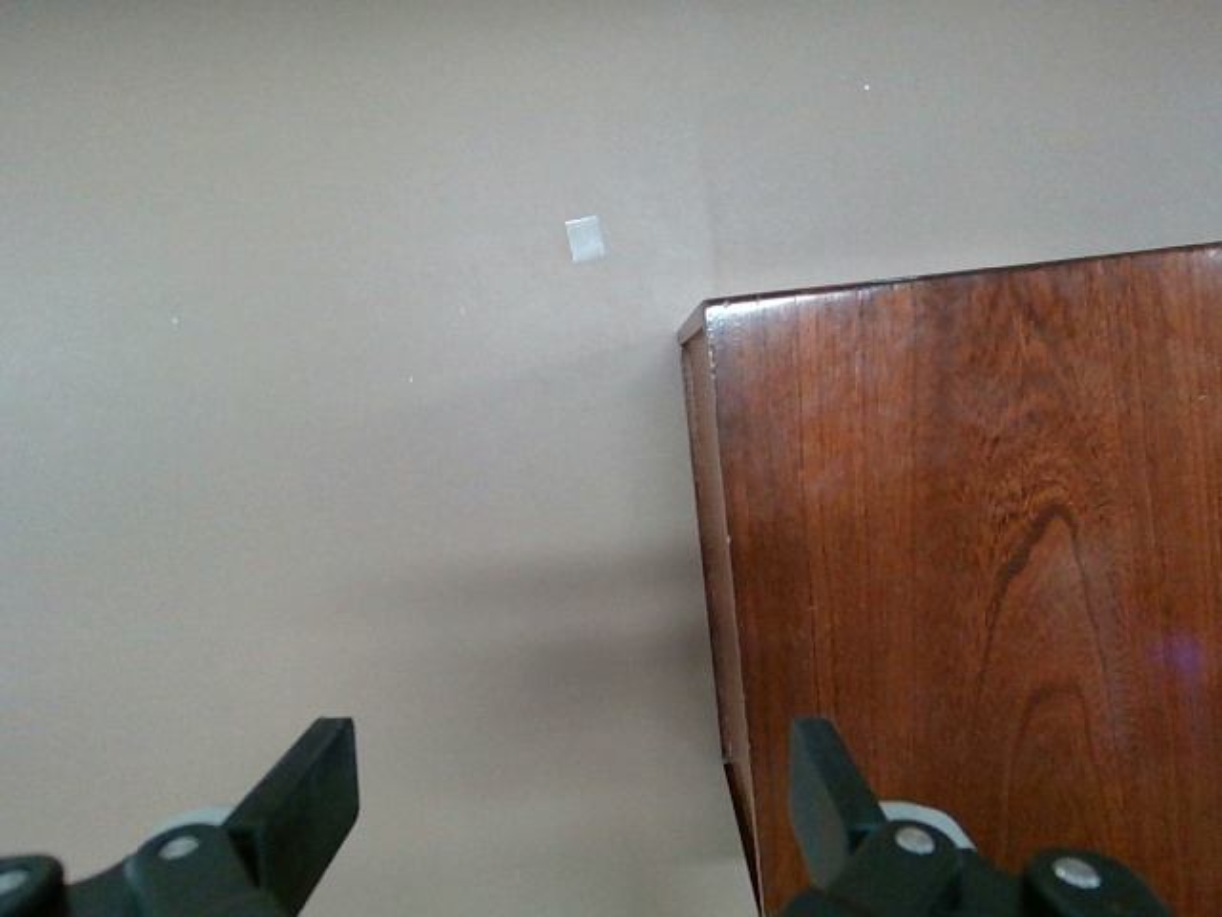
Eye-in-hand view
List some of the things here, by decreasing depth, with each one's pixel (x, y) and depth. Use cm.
white tape piece: [585, 237], 54.0 cm
brown wooden cabinet: [969, 524], 34.9 cm

